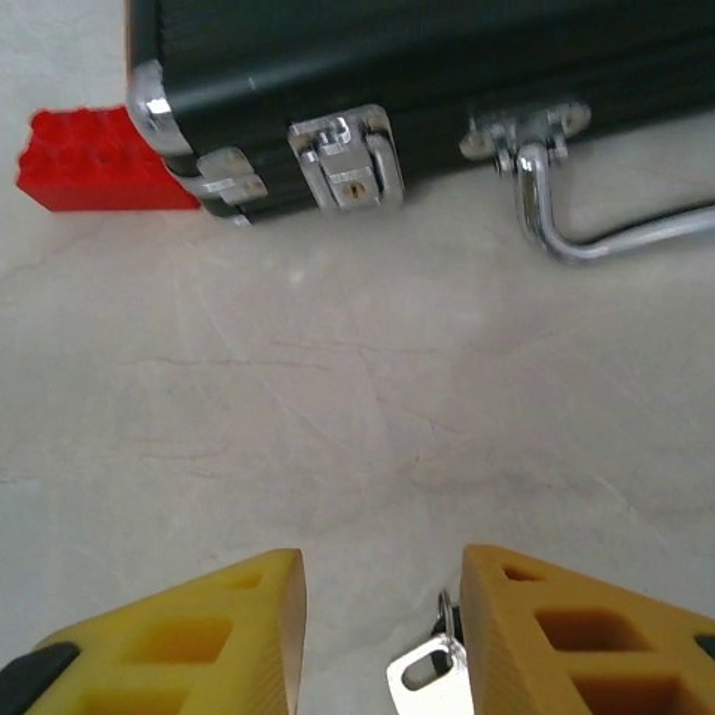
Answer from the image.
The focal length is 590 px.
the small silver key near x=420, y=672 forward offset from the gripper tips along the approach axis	3.4 centimetres
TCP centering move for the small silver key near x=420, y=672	Right 1.1 centimetres and down 7.0 centimetres
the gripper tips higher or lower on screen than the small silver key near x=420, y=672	Higher
